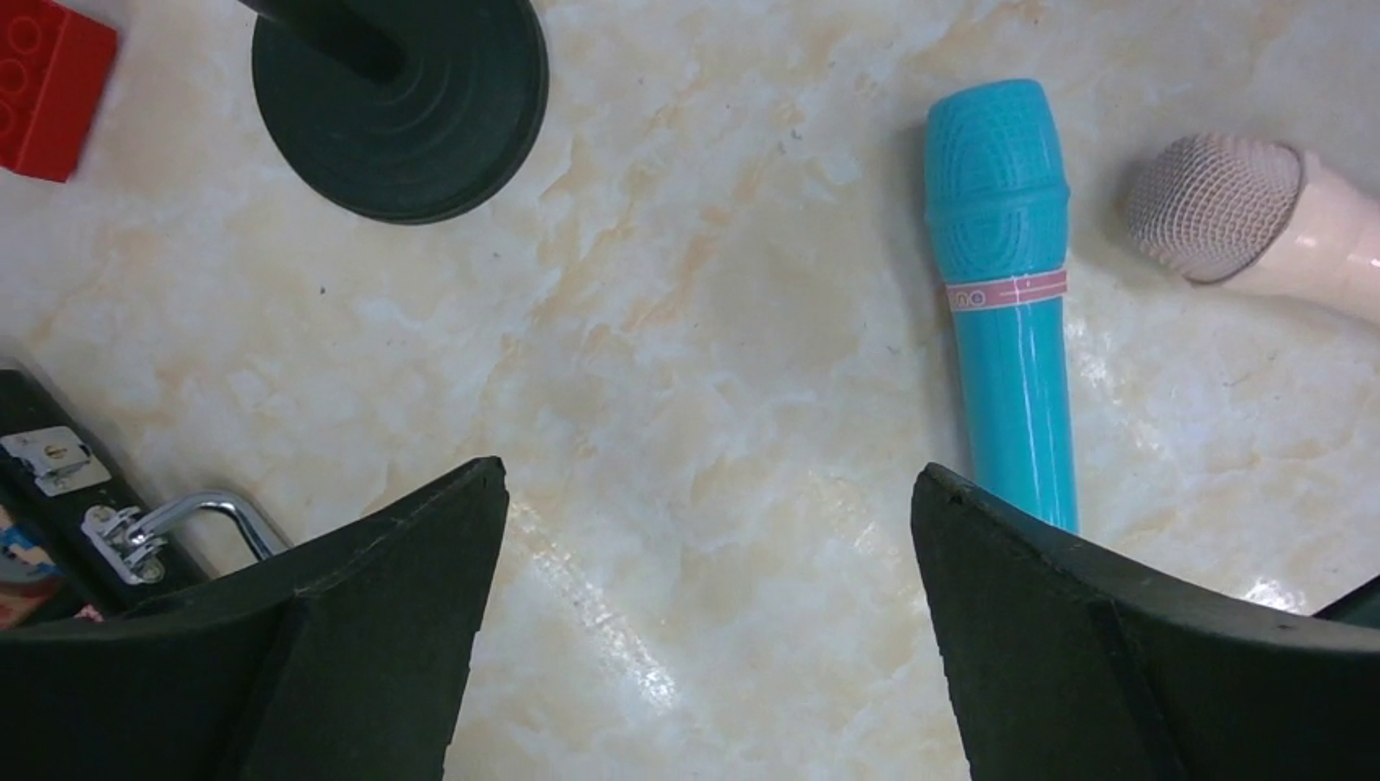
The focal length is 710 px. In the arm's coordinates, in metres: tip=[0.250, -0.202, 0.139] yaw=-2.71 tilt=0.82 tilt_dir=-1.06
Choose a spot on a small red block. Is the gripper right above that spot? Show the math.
Small red block: at (54, 44)
Spot straight below the gripper: (729, 422)
Error right in the picture ≈ -0.247 m
Error up in the picture ≈ 0.139 m
Picture right, in the arm's axes = (cos(yaw), sin(yaw)) = (cos(-2.71), sin(-2.71)) = (-0.908, -0.418)
Picture up, in the arm's axes = (-sin(yaw), cos(yaw)) = (0.418, -0.908)
Move = error right × picture right + error up × picture up = -0.247 × (-0.908, -0.418) + 0.139 × (0.418, -0.908) = (0.282, -0.023) m
Target = tip + move = (0.250, -0.202) + (0.282, -0.023) = (0.532, -0.225) m
Length of the move = √(0.282² + (-0.023)²) = 0.283 m
Lined up (within 0.02 m)? 0.283 ≥ 0.02, so no
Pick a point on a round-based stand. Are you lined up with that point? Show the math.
Round-based stand: at (409, 142)
Spot straight below the gripper: (729, 422)
Error right in the picture ≈ -0.116 m
Error up in the picture ≈ 0.103 m
Picture right, in the arm's axes = (cos(yaw), sin(yaw)) = (cos(-2.71), sin(-2.71)) = (-0.908, -0.418)
Picture up, in the arm's axes = (-sin(yaw), cos(yaw)) = (0.418, -0.908)
Move = error right × picture right + error up × picture up = -0.116 × (-0.908, -0.418) + 0.103 × (0.418, -0.908) = (0.148, -0.045) m
Target = tip + move = (0.250, -0.202) + (0.148, -0.045) = (0.398, -0.247) m
Length of the move = √(0.148² + (-0.045)²) = 0.155 m
Lined up (within 0.02 m)? 0.155 ≥ 0.02, so no
